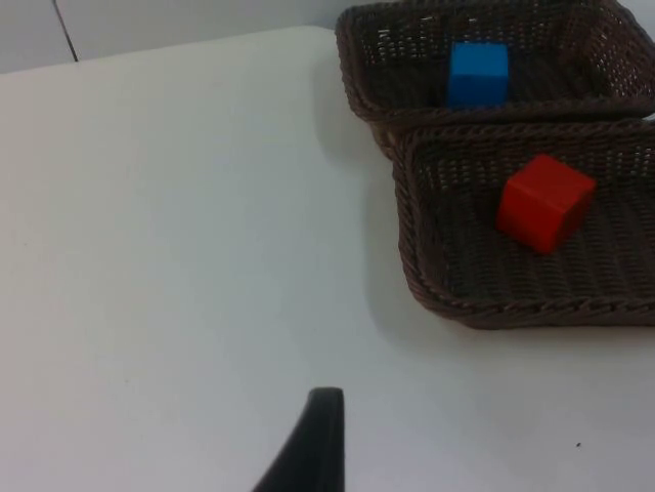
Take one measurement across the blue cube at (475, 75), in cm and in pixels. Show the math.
True size ≈ 5.1 cm
Edge pixels: (449, 75), (508, 75)
Size in the image = 508 - 449 = 59 px
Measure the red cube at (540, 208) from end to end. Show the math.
True size ≈ 6.6 cm
Edge pixels: (522, 242), (564, 164)
Size in the image = sqrt((564 - 522)^2 + (242 - 164)^2) = 89 px
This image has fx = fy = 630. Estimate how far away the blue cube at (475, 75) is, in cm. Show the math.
Depth = focal length * true size / size in the image = 630 * 5.1 / 59 = 54.5 cm
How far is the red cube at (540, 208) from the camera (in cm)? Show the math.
Depth = focal length * true size / size in the image = 630 * 6.6 / 89 = 46.7 cm
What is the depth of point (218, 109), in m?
0.647
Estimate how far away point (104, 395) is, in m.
0.439
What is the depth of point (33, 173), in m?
0.589
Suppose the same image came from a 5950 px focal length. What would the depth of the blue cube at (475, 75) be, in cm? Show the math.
Depth = focal length * true size / size in the image = 5950 * 5.1 / 59 = 514.3 cm
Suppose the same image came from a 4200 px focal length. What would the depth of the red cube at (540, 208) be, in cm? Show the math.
Depth = focal length * true size / size in the image = 4200 * 6.6 / 89 = 311.5 cm
